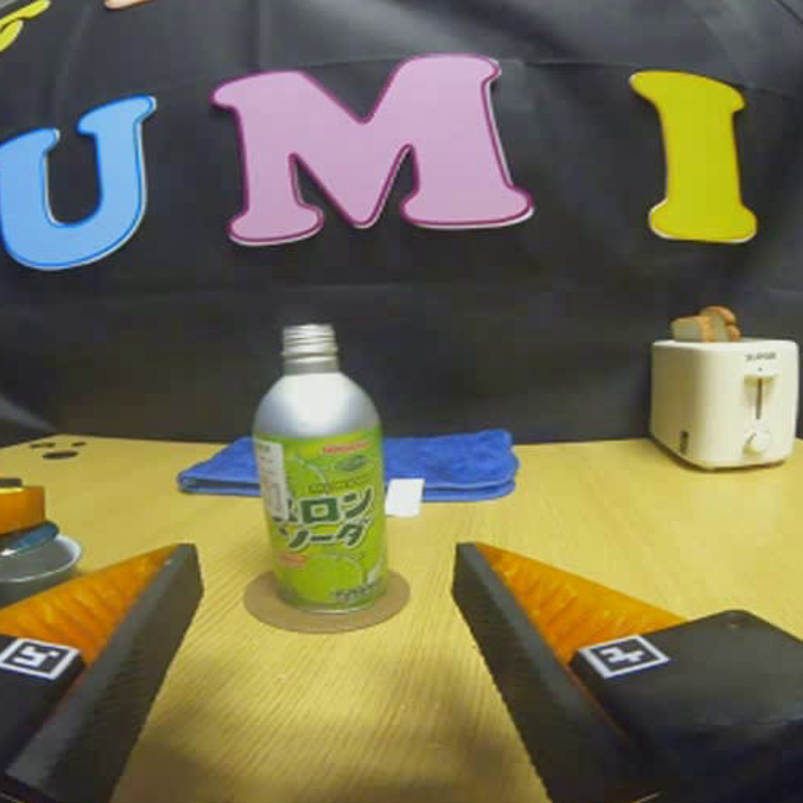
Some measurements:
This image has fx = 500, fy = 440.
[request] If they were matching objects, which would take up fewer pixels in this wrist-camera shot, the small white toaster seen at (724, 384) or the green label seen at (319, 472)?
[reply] the small white toaster
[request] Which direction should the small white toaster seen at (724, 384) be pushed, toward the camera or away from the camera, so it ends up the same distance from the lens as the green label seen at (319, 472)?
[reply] toward the camera
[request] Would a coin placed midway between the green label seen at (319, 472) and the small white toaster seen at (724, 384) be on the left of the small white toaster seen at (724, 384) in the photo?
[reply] yes
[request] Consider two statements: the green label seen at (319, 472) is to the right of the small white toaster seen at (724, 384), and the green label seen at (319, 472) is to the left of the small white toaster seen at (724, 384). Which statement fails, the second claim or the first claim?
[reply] the first claim
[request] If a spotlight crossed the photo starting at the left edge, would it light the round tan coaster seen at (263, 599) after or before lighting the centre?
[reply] before
